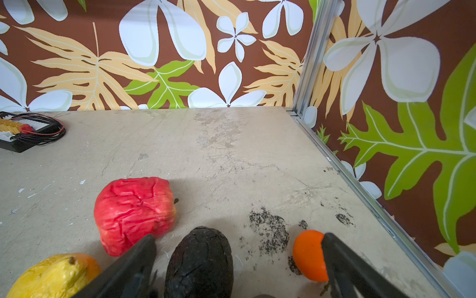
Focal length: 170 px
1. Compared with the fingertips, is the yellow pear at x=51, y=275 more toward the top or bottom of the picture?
Bottom.
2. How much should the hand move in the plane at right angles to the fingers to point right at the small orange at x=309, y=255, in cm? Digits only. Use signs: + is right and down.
[7, 7]
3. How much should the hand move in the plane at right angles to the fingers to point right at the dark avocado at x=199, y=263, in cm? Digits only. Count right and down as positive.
[-3, 4]
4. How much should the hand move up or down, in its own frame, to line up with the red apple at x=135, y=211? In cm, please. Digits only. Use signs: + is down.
3
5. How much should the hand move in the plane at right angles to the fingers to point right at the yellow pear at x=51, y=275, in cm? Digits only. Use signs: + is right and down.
[-13, 4]
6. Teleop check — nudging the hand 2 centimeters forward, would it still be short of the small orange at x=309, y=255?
Yes.
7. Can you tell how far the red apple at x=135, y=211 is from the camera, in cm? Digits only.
15
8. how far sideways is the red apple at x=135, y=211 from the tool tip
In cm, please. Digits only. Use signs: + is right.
-9
